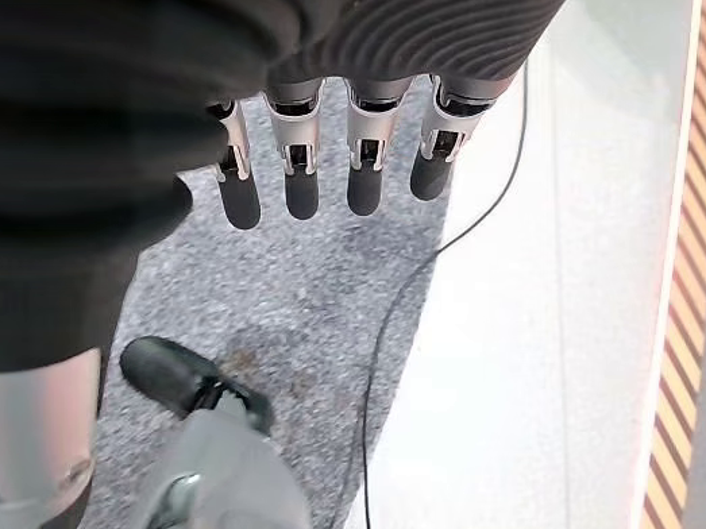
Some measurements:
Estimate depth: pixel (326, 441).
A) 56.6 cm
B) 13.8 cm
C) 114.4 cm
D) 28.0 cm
A
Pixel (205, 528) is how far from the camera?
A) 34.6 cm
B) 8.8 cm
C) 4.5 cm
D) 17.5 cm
D
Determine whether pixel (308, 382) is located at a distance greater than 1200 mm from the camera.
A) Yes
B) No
B
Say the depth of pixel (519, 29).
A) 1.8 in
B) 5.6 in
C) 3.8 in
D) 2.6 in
C
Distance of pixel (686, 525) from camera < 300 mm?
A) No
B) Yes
A
